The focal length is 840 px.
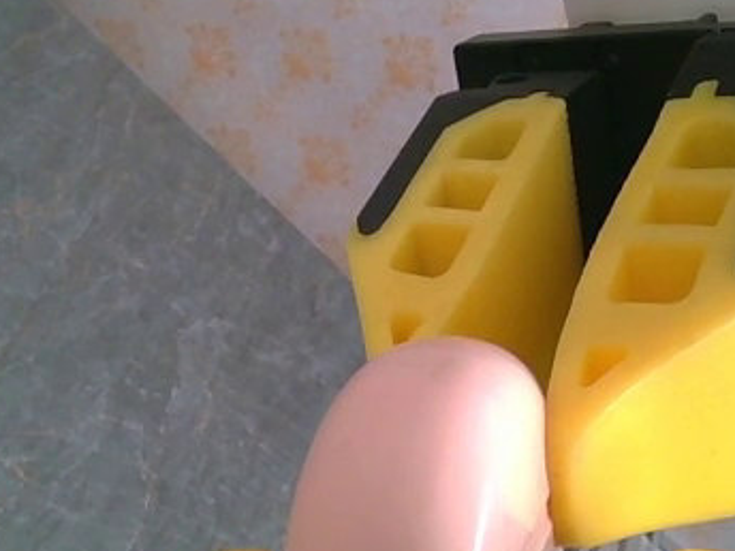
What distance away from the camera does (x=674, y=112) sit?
0.118 m

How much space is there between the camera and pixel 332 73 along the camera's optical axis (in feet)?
2.407

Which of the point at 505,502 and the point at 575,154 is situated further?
the point at 575,154

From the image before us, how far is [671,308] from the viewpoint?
9.4cm

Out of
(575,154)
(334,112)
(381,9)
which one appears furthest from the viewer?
(334,112)

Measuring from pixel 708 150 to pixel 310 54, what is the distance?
2.130 ft

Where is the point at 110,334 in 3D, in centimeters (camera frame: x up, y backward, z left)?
(-3.7, -54.5, 16.0)

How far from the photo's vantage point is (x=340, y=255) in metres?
0.803

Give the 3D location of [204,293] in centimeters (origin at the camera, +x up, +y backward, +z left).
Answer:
(-1.3, -61.9, 11.6)

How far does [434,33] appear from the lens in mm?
699

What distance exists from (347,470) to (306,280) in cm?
63.0

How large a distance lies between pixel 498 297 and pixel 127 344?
0.463 metres

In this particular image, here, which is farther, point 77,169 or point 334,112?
point 334,112

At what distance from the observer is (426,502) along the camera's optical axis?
7.1cm

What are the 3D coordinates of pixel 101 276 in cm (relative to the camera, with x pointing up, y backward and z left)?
(-0.1, -57.2, 17.3)

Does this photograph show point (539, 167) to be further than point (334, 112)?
No

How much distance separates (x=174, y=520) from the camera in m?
0.488

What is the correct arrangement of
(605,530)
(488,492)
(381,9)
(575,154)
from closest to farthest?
1. (488,492)
2. (605,530)
3. (575,154)
4. (381,9)

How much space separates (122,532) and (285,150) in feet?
1.334

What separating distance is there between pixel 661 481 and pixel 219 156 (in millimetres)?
673

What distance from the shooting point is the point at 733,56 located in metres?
0.122

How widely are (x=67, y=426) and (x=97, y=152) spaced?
0.239m

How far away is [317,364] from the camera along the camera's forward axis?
2.116 ft
